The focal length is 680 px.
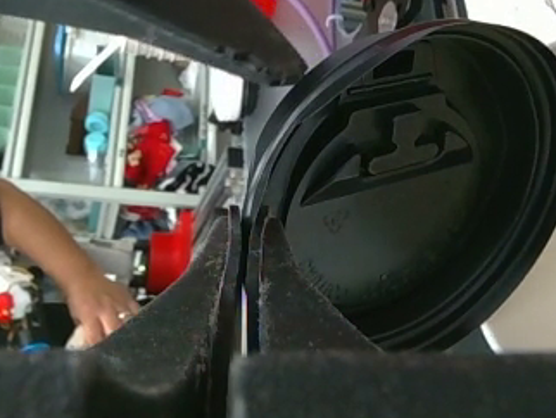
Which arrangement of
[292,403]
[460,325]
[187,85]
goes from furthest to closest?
1. [187,85]
2. [460,325]
3. [292,403]

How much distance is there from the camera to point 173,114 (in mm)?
2343

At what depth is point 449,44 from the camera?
0.150 m

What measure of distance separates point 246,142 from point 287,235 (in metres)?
0.814

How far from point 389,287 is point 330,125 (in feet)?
0.177

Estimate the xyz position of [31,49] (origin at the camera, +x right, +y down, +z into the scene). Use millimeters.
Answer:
(-849, -551, 2293)

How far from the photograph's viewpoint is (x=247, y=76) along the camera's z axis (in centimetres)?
16.4

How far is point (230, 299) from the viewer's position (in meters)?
0.100

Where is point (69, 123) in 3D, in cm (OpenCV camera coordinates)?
(-77.6, -32.1, 251.3)

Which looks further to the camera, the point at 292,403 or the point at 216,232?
the point at 216,232

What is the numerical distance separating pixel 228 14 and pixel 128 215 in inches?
90.89

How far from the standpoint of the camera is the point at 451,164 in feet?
0.554

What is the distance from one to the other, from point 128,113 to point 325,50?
1782mm

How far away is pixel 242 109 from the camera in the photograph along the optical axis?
90.9cm

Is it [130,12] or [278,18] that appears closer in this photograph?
[130,12]

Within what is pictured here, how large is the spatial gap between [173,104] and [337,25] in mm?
1804

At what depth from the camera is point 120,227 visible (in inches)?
95.84

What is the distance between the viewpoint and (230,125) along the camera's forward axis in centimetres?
98.1

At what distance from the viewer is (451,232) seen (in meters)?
0.180

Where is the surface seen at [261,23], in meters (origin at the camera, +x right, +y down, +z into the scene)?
(-0.004, -0.049, 0.173)

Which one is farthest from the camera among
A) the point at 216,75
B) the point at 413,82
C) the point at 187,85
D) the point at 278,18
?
the point at 187,85

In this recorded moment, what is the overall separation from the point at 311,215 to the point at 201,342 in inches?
3.15

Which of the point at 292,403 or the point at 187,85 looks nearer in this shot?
the point at 292,403
